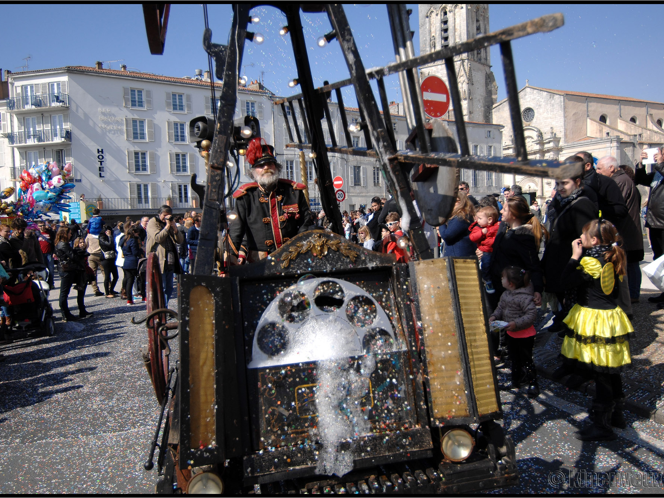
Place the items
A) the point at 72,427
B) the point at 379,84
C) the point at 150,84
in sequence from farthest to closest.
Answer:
the point at 150,84
the point at 72,427
the point at 379,84

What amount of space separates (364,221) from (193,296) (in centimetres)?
1219

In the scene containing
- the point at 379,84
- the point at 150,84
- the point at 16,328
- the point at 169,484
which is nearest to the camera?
the point at 169,484

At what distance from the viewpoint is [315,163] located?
12.1 ft

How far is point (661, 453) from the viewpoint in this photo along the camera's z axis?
3.05 metres

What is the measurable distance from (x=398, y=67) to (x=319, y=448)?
6.16 feet

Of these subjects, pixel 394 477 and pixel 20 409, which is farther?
pixel 20 409

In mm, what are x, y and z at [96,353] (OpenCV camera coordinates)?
(-3212, 1427, 6300)

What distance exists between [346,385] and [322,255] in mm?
752

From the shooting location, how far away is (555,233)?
15.6ft

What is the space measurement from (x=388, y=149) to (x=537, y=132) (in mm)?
56380

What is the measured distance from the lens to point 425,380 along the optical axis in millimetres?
2398

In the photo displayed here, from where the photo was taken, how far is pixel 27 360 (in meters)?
6.09

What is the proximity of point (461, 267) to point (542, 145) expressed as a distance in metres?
53.8

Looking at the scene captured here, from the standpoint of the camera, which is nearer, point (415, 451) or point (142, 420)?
point (415, 451)

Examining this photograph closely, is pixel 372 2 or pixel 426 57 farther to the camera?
pixel 372 2

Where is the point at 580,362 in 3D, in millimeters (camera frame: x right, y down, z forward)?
(1875, 858, 3572)

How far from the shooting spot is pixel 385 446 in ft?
7.45

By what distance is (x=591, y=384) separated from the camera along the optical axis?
4.15 meters

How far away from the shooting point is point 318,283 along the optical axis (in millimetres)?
2622

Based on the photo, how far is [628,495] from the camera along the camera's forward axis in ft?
8.65

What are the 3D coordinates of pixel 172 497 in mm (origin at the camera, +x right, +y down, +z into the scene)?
(-697, 1084, 2022)

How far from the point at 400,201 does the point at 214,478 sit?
169 cm
